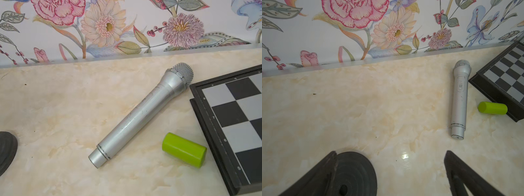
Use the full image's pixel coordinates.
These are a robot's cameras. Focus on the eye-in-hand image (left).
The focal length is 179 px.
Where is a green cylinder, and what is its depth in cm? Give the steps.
Position in the image: (184, 149)
Edges: (163, 140), (203, 158)
Size in pixels = √((203 − 163)² + (158 − 140)²) = 44 px
Real size ≈ 6.0 cm
Depth = focal length × real size ÷ size in pixels = 179 × 6.0 ÷ 44 = 24.4 cm
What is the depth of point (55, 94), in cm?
46.1
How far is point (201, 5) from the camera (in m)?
0.369
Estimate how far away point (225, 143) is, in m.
0.235
